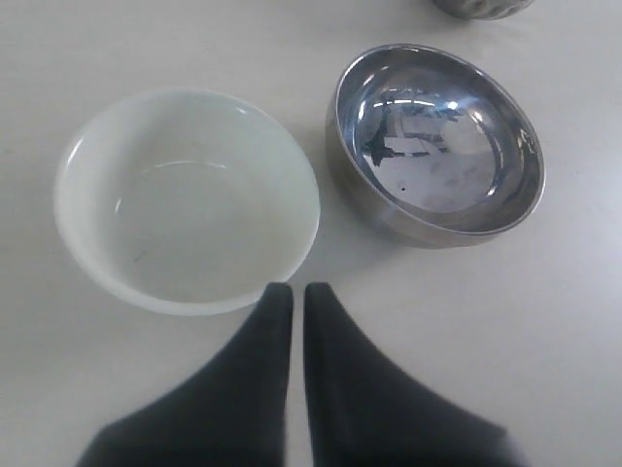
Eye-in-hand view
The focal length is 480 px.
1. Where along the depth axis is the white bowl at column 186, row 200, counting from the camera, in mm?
282 mm
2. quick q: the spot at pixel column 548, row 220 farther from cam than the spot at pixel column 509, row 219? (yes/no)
yes
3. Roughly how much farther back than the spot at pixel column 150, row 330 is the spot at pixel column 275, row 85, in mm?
105 mm
